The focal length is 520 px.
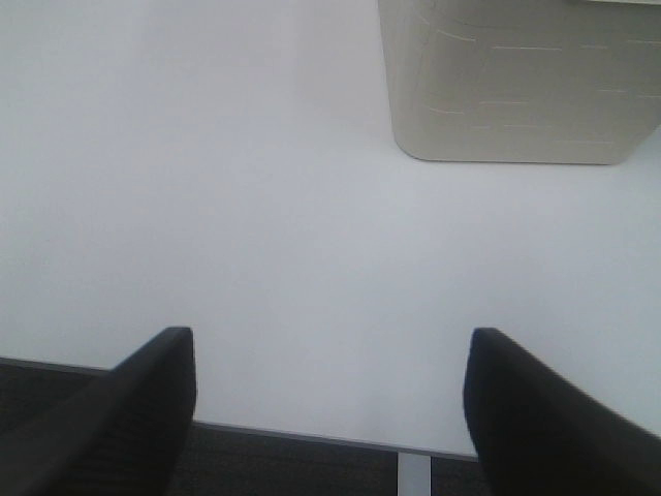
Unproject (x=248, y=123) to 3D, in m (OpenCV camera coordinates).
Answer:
(-0.076, -0.099, 0.480)

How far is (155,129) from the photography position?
0.467 metres

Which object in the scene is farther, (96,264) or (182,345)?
(96,264)

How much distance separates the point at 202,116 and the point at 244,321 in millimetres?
218

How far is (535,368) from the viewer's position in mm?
98

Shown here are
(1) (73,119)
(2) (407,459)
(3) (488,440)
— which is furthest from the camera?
(1) (73,119)

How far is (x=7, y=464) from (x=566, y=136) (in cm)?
44.4

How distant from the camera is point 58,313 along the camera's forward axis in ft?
1.159

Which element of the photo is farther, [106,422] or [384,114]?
[384,114]

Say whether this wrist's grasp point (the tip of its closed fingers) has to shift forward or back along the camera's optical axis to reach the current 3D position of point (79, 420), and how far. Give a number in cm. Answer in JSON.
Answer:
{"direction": "back", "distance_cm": 4.2}

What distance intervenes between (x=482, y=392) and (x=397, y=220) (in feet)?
1.040

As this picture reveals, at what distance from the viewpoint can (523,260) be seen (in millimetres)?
407

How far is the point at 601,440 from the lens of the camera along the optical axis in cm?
7.4

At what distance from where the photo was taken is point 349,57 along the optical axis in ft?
1.799

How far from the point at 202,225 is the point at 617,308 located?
319 millimetres

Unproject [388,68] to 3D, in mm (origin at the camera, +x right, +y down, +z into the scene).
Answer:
(56, -156, 502)

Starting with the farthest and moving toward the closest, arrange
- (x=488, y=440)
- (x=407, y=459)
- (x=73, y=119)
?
1. (x=73, y=119)
2. (x=407, y=459)
3. (x=488, y=440)

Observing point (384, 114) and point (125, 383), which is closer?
point (125, 383)

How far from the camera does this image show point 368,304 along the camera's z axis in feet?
1.228

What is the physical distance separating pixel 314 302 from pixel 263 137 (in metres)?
0.175

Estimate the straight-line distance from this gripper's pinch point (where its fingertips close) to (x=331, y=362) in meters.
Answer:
0.232

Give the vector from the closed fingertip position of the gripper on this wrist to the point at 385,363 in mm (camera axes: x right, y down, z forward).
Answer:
(37, 58, 228)

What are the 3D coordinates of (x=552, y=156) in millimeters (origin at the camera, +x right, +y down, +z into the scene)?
(192, -64, 452)

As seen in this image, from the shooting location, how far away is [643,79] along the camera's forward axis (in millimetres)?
362

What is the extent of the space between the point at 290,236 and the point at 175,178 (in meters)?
0.114

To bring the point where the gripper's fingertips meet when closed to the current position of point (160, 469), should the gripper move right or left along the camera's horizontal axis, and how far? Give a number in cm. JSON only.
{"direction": "left", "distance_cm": 3.2}

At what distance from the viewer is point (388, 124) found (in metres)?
0.490
